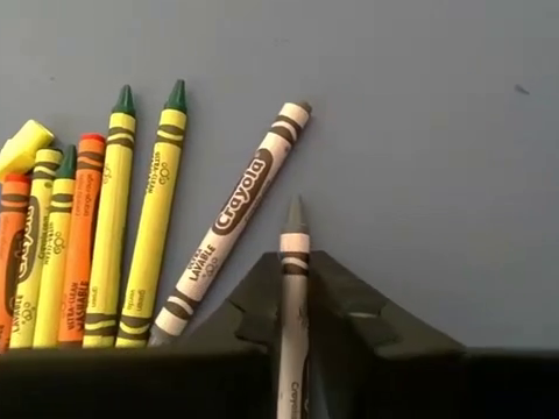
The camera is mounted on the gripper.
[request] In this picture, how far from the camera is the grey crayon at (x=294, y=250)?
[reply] about 0.106 meters
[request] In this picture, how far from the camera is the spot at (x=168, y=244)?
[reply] about 0.118 meters
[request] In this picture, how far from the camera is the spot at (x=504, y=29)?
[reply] about 0.116 meters
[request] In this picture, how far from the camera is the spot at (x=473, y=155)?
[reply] about 0.109 meters
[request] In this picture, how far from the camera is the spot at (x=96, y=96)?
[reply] about 0.137 meters
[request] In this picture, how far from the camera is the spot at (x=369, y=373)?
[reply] about 0.063 meters
